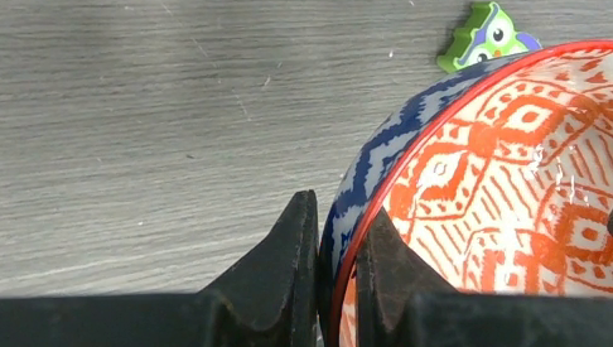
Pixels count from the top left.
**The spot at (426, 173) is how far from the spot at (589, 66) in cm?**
5.3 cm.

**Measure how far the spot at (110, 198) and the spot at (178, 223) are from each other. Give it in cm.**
3.7 cm.

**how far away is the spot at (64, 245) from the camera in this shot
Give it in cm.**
27.8 cm.

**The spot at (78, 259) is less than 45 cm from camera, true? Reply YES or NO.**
YES.

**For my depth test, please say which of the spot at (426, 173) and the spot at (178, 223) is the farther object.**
The spot at (178, 223).

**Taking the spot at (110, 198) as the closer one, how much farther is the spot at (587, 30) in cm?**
9.4 cm.

